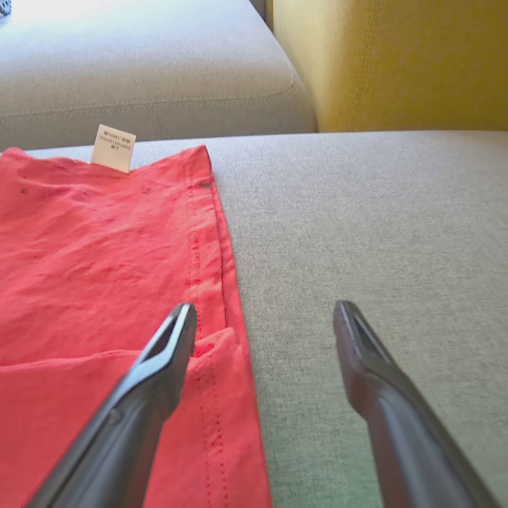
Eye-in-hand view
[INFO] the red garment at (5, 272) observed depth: 173 mm
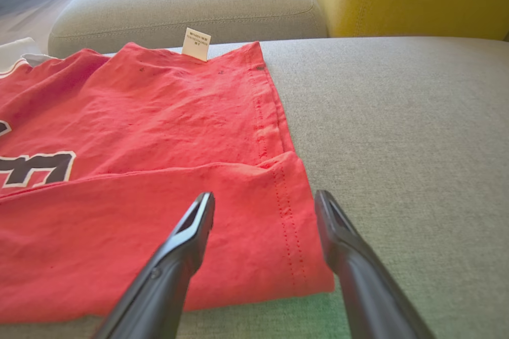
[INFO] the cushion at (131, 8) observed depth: 467 mm
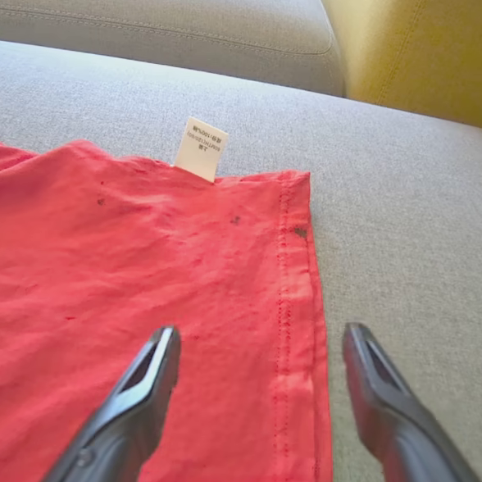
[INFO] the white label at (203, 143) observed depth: 241 mm
